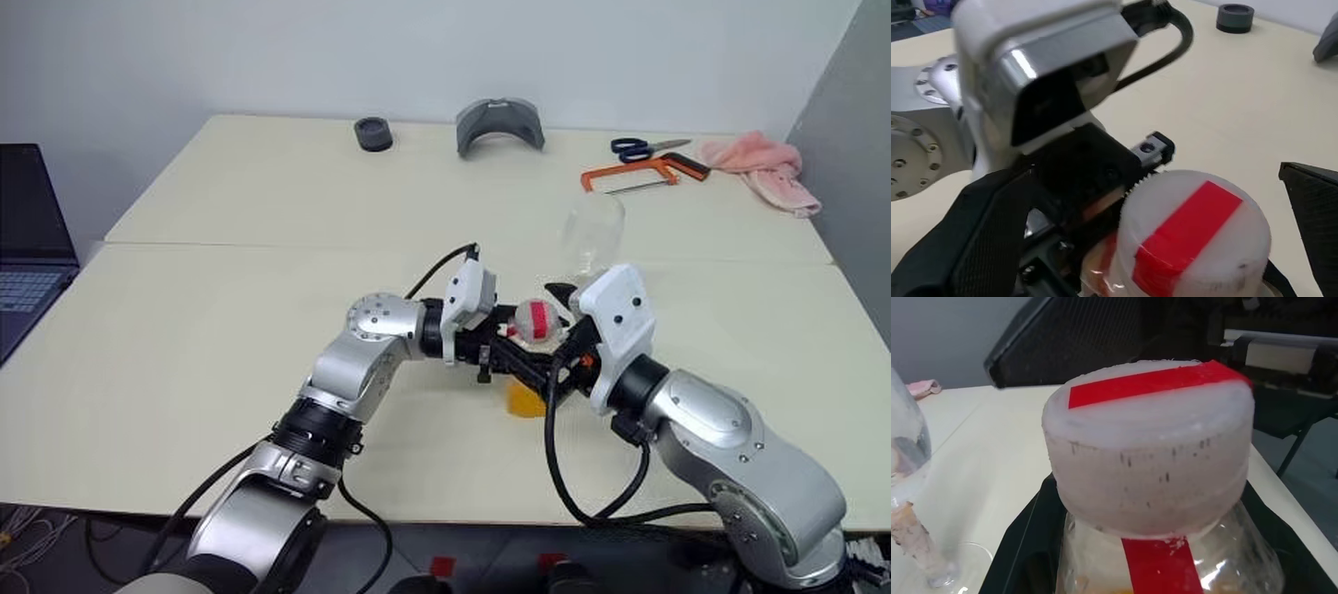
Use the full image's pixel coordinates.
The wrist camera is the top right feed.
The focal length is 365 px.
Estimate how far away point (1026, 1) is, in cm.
9.1
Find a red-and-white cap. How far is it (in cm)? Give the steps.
Pixel: (1192, 243)
Edge pixels: (1117, 237), (1268, 257)
Size in the image = √((1268 - 1117)² + (257 - 237)²) = 152 px
Physical size ≈ 3.8 cm
Distance from the camera = focal length · physical size / size in the image = 365 · 3.8 / 152 = 9.1 cm
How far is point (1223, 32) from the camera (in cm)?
64.9
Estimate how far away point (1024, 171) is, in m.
0.089
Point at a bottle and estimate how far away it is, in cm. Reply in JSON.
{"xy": [1187, 264], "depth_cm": 8.5}
